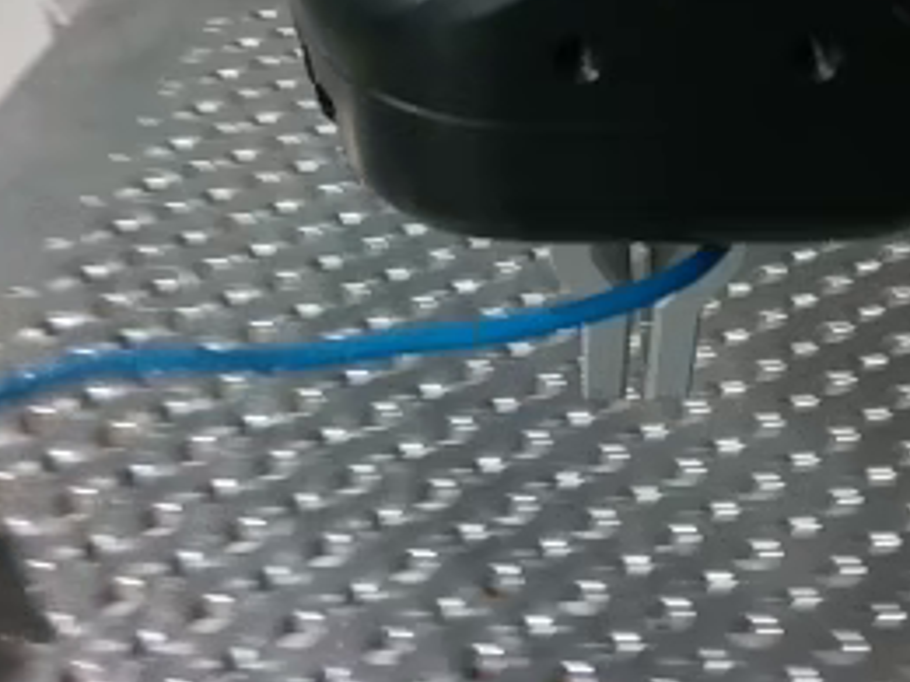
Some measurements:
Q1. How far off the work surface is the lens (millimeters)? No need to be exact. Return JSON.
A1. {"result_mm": 221}

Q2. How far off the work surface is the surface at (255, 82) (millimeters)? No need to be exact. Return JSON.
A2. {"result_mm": 0}

